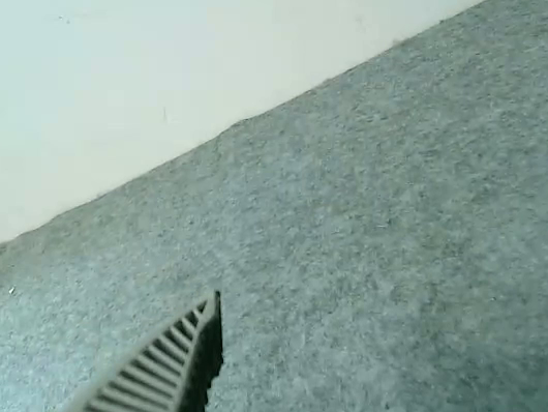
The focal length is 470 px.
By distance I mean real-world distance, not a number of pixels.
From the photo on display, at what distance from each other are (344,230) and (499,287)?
0.115 m

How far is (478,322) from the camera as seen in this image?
0.838 feet

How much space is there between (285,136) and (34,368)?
315mm

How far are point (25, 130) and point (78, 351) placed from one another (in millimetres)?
257

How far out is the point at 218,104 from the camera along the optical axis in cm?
50.8

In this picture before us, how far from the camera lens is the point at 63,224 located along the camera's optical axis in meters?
0.566

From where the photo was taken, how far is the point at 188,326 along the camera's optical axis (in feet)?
0.338

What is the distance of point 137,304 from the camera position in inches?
15.85

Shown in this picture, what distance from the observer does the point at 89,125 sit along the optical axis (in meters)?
0.514

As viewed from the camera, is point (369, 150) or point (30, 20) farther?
point (30, 20)

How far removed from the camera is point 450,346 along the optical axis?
0.834 ft

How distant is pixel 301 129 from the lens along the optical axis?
461 millimetres

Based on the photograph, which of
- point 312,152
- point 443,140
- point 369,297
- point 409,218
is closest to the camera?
point 369,297

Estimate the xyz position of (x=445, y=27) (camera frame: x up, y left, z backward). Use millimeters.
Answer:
(172, -165, -460)

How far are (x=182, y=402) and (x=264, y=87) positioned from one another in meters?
0.444

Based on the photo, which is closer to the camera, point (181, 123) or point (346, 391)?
point (346, 391)

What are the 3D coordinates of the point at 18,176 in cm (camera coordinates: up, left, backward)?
(3.4, 30.0, -54.9)

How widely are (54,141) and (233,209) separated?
0.240m

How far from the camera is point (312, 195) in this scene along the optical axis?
1.277ft

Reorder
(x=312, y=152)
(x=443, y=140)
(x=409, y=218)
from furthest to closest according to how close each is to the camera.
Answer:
(x=312, y=152) > (x=443, y=140) > (x=409, y=218)

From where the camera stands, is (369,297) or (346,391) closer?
(346,391)

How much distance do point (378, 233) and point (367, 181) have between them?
5.6 cm

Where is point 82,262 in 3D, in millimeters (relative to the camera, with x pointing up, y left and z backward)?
(-59, 202, -490)
